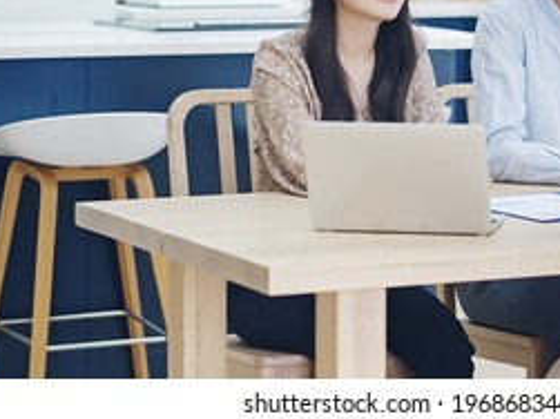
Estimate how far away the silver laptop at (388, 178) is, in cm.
255.1
